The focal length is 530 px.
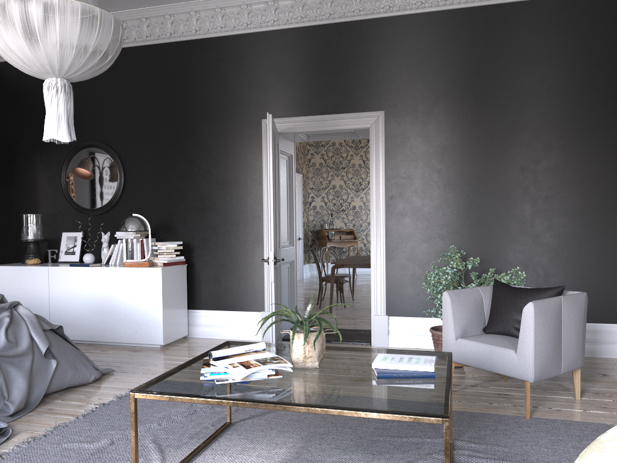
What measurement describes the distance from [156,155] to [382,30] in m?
2.99

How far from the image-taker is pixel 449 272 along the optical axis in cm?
462

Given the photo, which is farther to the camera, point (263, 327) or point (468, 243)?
point (263, 327)

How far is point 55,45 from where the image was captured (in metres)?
3.01

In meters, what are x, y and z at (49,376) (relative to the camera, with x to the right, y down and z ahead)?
(-2.02, 1.04, 4.15)

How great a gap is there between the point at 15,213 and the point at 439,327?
5619 mm

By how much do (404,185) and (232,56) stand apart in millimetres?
2487

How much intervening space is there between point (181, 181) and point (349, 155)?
26.8 ft

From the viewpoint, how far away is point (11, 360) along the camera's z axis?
12.9 ft

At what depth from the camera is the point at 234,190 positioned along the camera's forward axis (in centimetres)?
622

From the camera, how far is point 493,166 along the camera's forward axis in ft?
17.9

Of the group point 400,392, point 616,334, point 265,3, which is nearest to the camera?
point 400,392

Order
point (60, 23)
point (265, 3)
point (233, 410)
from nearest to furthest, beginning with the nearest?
1. point (60, 23)
2. point (233, 410)
3. point (265, 3)

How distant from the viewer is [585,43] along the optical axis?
517 centimetres

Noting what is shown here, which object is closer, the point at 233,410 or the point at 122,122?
the point at 233,410

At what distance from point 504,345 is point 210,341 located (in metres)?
3.47

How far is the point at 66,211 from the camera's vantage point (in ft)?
22.5

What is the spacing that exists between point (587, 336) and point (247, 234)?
3706mm

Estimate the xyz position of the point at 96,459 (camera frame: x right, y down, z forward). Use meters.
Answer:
(-1.21, 1.24, 3.06)

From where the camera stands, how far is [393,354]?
3.13 m

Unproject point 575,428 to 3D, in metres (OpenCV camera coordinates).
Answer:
(1.71, 1.19, 3.42)

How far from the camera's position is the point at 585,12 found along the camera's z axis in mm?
5161

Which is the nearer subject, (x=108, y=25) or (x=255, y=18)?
(x=108, y=25)
